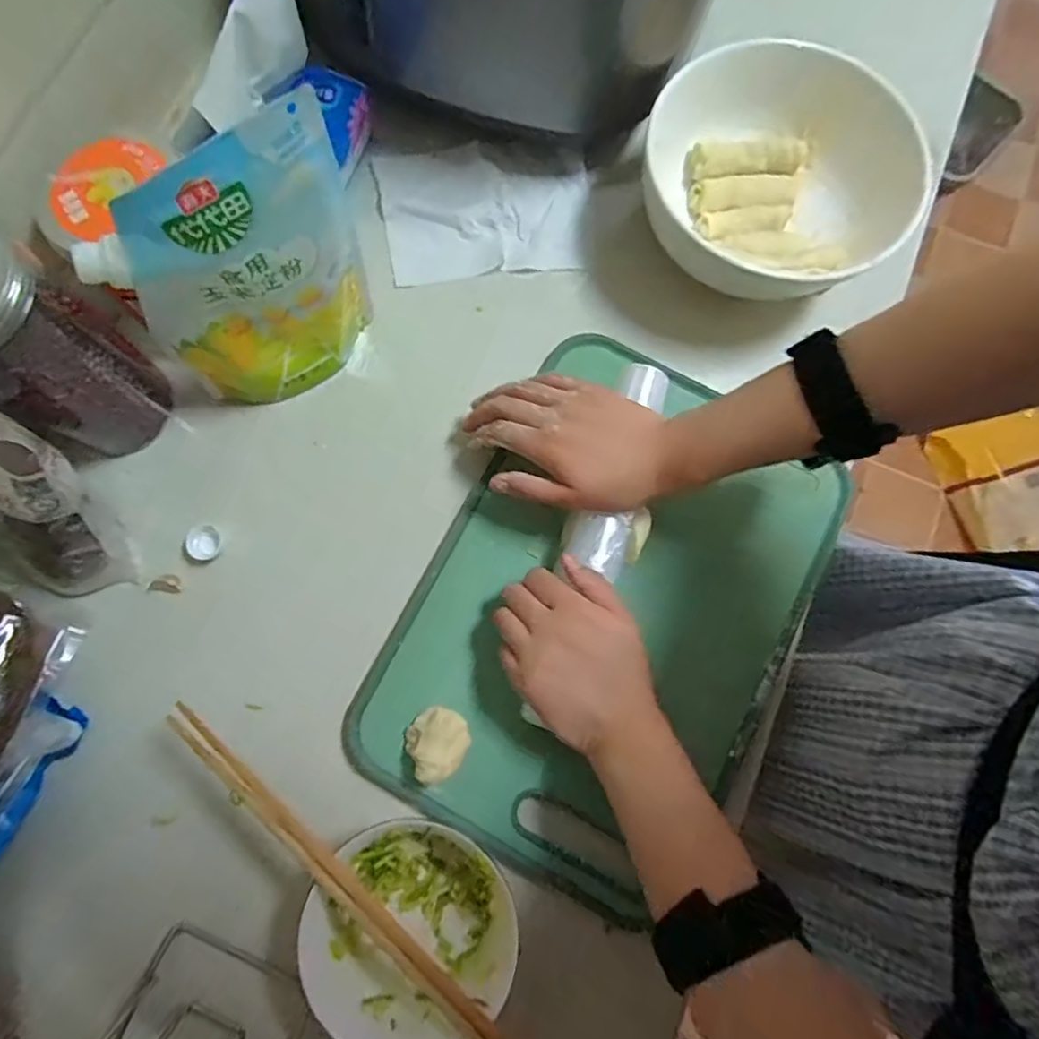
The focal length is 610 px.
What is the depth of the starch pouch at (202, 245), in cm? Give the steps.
Endpoints: (79, 278), (323, 120)
Physical size ≈ 18.4 cm
Apparent size = √((323 - 79)² + (278 - 120)²) = 291 px
Distance = focal length × physical size / apparent size = 610 × 18.4 / 291 = 38.6 cm
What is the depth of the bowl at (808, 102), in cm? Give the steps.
Endpoints: (643, 169), (932, 169)
Physical size ≈ 22.8 cm
Apparent size = 932 - 643 = 289 px
Distance = focal length × physical size / apparent size = 610 × 22.8 / 289 = 48.1 cm
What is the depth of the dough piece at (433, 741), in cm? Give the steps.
Endpoints: (437, 705), (437, 785)
Physical size ≈ 5.3 cm
Apparent size = 785 - 705 = 80 px
Distance = focal length × physical size / apparent size = 610 × 5.3 / 80 = 40.4 cm
